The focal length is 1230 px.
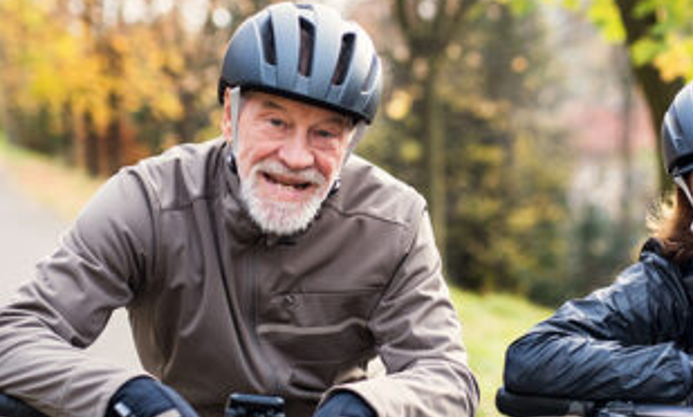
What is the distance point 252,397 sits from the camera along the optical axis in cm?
228

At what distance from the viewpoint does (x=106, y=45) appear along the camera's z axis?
26504 millimetres

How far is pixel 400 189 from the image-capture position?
9.20 feet

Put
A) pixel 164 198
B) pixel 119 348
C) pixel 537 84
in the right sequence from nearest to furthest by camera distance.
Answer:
pixel 164 198 < pixel 119 348 < pixel 537 84

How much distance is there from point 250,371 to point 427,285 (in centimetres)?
43

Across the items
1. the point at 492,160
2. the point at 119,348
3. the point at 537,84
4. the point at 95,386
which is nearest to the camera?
the point at 95,386

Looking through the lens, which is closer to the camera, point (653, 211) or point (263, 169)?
point (263, 169)

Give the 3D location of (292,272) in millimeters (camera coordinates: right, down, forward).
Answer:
(-115, 138, 2663)

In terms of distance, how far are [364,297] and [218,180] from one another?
41 centimetres

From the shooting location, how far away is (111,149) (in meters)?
36.6

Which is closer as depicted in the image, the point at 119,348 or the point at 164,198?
the point at 164,198

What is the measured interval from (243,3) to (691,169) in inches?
745

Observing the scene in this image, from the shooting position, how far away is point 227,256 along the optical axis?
8.71 feet

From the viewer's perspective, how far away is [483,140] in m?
25.1

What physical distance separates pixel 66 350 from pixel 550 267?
86.8ft

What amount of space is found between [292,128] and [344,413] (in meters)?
0.74

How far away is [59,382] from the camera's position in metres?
2.29

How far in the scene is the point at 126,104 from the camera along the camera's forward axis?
1061 inches

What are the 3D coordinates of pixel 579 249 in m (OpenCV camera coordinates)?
(5.78, 1.02, 30.15)

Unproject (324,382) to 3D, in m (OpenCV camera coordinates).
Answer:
(-0.05, 0.39, 2.74)

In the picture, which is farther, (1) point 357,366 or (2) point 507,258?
(2) point 507,258

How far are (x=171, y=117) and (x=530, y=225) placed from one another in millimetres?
7896

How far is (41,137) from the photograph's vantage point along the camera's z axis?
202 ft
